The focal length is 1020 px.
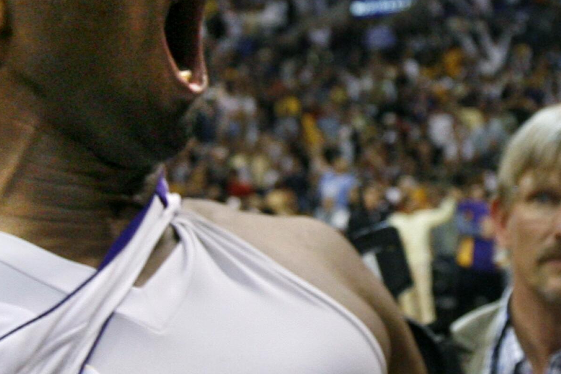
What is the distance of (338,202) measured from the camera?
10.9m

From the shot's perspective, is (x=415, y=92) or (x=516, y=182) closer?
(x=516, y=182)

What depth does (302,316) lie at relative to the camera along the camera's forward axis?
1.25m

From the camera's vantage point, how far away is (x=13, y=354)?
1.09 metres

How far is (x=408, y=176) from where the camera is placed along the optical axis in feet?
39.7

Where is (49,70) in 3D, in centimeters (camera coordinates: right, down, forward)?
(-28, -14, 121)

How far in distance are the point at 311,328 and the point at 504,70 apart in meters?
16.0

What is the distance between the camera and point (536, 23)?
717 inches

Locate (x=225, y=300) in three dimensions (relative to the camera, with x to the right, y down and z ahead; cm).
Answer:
(-7, 14, 124)

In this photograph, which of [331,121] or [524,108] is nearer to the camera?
[524,108]

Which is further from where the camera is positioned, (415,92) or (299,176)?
(415,92)

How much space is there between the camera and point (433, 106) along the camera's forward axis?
51.5ft

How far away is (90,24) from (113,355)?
1.27 feet

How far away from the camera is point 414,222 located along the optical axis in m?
8.59

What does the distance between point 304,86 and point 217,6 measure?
14.5 feet

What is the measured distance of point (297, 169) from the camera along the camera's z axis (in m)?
13.8

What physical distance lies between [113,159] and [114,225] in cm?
9

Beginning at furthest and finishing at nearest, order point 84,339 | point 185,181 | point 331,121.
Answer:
point 331,121
point 185,181
point 84,339

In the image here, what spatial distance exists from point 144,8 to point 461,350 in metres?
1.53

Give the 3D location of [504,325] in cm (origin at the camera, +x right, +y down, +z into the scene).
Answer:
(53, 33, 250)

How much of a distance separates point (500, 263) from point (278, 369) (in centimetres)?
230

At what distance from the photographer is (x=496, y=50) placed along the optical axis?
17.7 metres

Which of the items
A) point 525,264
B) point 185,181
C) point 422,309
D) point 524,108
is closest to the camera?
point 525,264
